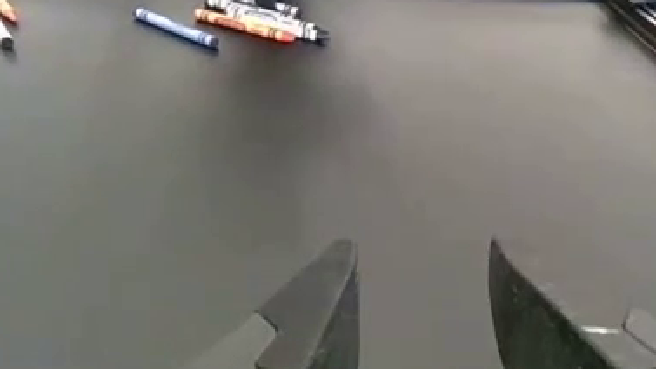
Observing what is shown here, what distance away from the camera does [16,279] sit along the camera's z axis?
26.5cm

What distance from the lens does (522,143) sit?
38.2cm

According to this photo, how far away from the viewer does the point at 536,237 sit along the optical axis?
0.311 m

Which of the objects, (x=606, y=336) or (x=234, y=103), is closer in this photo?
(x=606, y=336)

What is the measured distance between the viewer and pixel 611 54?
504mm

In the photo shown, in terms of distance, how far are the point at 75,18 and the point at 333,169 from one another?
26.9cm

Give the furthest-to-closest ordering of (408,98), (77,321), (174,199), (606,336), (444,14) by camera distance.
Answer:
(444,14)
(408,98)
(174,199)
(77,321)
(606,336)

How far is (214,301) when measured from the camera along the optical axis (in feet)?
0.864

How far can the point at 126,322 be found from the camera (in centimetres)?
25.2

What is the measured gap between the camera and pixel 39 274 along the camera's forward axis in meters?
0.269

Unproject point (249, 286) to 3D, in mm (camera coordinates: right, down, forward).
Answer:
(-37, 48, 271)

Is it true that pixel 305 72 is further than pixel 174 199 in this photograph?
Yes

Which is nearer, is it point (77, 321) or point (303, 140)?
point (77, 321)

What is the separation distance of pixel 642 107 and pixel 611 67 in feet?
0.217

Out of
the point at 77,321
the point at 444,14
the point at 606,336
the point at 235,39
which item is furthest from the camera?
the point at 444,14

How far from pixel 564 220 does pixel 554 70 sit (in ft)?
0.639

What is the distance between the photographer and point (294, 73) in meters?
0.427

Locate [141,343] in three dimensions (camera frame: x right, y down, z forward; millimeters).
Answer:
(-78, 67, 244)

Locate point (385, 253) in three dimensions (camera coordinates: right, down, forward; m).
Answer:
(0.030, 0.035, 0.293)

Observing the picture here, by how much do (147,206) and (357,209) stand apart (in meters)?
0.113

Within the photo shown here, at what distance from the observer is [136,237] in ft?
0.952

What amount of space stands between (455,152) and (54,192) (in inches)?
9.31

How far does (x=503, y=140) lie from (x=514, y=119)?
0.031 metres
